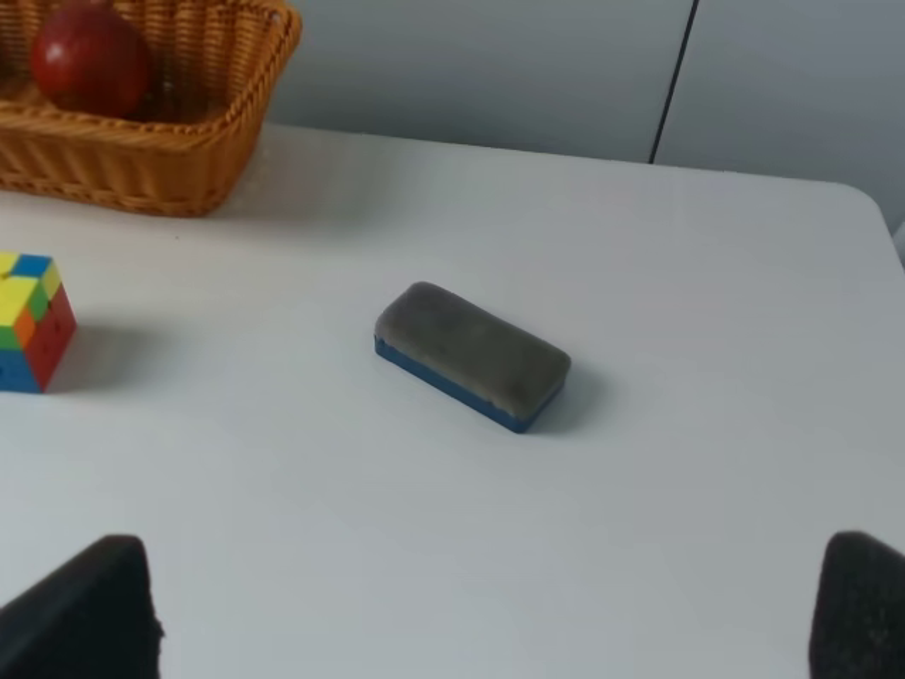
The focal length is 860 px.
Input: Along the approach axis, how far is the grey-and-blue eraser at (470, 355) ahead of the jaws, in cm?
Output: 34.3 centimeters
